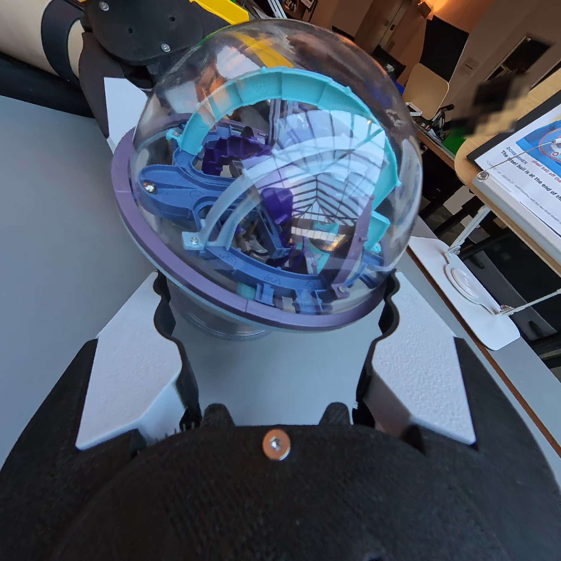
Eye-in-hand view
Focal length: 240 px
**Question:** Say the depth of the point at x=344, y=459. Report lengths in cm. A rough figure will do. Reply in plain English.
**Answer:** Depth: 5cm.

**Question:** Need depth of the point at x=260, y=405 from the camera. Report lengths in cm. A rough figure will do. Reply in plain English.
**Answer:** It's 16cm away.

**Question:** Which sits in front relative to the camera, the point at x=265, y=229 or the point at x=39, y=95? Reply in plain English.
**Answer:** the point at x=265, y=229

